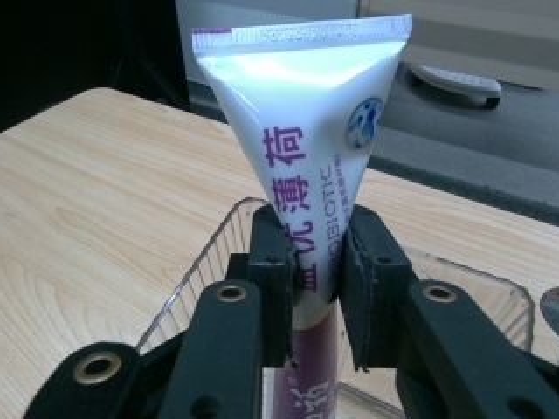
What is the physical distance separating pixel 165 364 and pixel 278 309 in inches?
0.94

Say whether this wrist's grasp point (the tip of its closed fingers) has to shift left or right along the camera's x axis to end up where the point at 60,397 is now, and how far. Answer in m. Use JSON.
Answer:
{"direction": "left", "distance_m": 0.038}

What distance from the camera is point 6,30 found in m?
1.154

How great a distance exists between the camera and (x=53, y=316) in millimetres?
250

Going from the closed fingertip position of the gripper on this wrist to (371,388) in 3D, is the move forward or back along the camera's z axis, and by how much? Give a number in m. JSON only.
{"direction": "forward", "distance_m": 0.103}

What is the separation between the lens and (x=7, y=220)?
1.033ft

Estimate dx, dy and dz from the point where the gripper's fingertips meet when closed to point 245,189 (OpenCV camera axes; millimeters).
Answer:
(-39, -25, 230)

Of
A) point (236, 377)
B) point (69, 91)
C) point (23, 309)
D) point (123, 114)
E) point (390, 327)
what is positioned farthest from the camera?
point (69, 91)

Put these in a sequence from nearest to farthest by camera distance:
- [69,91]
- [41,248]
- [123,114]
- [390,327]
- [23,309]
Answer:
1. [390,327]
2. [23,309]
3. [41,248]
4. [123,114]
5. [69,91]

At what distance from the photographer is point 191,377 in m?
0.051

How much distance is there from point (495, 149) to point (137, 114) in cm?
139.2

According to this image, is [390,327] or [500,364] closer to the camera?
[500,364]

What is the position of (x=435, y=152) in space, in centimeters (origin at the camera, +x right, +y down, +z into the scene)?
(58.2, -21.1, 141.1)

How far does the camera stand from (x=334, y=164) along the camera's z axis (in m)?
0.084

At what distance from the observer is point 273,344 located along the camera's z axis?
0.261 ft

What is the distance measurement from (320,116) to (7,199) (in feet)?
1.170

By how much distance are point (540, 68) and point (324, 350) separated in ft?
4.181

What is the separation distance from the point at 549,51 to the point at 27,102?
1.637m

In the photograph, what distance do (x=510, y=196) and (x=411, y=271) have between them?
1372mm

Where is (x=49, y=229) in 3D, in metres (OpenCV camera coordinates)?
(-0.187, 0.016, 0.307)

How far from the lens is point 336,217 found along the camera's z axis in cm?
8.8

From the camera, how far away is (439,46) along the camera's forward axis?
114.7cm

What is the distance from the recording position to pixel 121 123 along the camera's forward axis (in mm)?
428

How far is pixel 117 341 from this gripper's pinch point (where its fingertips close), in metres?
0.183

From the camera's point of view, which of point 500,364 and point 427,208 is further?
point 427,208

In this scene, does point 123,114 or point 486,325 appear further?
point 123,114

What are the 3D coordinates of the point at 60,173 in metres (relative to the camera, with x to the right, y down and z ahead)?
(-0.209, -0.034, 0.360)
